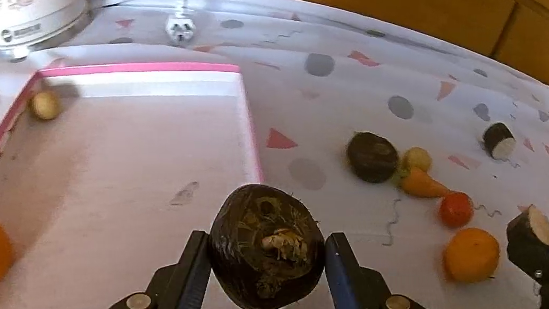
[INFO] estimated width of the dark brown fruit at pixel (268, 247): 4.0 cm
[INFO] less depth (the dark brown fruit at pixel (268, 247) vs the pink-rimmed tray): the dark brown fruit
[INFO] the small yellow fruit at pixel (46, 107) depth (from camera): 21.5 cm
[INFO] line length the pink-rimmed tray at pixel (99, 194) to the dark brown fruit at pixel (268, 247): 13.7 cm
